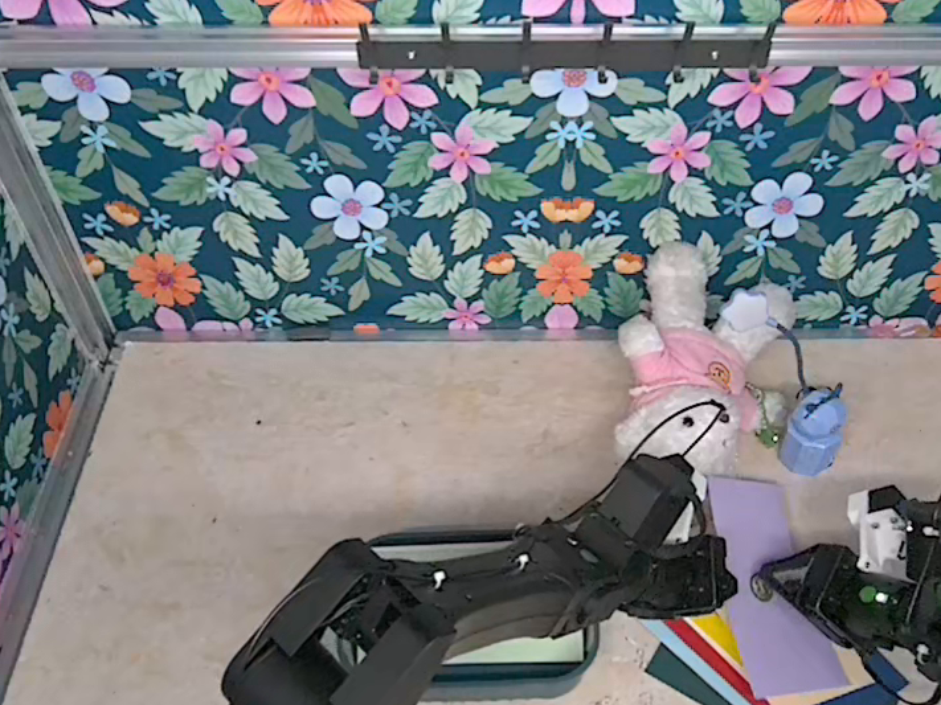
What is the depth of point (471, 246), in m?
1.161
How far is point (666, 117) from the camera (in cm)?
103.2
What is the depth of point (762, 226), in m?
1.143
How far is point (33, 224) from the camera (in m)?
1.102
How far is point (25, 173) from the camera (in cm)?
104.3
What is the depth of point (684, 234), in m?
1.149
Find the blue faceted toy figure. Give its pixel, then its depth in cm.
(818, 417), 103.0 cm
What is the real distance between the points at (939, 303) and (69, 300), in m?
1.086
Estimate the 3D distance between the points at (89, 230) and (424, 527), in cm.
53.2
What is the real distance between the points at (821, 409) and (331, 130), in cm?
60.0
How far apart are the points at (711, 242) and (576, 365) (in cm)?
21.8
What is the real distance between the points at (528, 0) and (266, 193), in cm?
37.1
